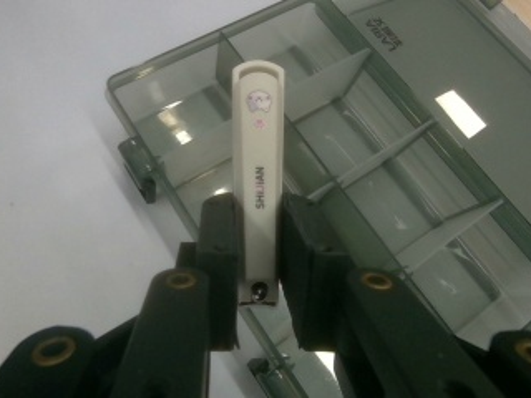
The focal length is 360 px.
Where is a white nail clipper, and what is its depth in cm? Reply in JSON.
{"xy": [259, 75], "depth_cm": 8.7}
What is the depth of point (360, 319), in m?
0.060
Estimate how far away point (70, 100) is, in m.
0.206
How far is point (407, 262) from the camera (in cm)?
17.2
